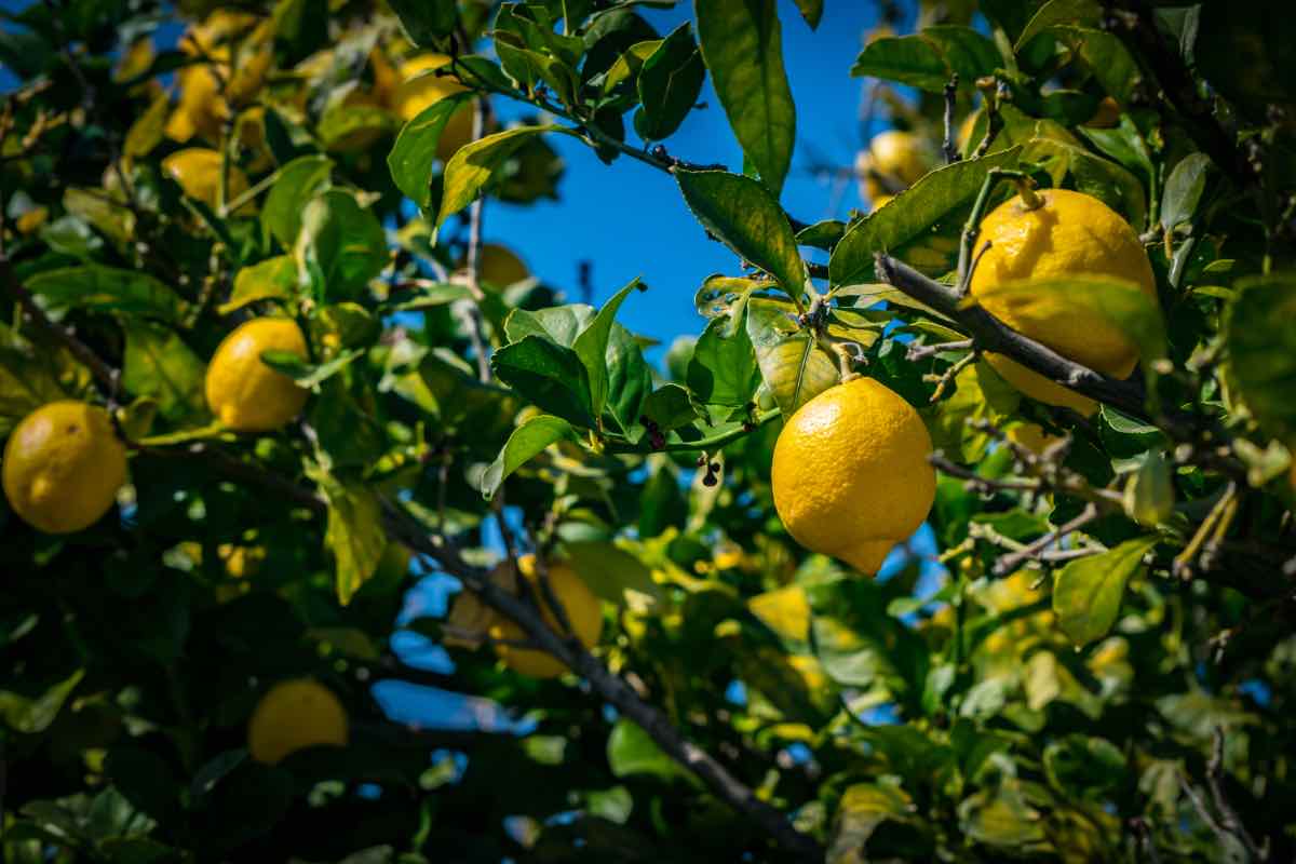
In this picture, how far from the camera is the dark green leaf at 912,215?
26.1 in.
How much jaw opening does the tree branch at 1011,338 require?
0.4 in.
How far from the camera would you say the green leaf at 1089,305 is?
21.2 in.
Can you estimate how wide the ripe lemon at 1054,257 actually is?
2.7 in.
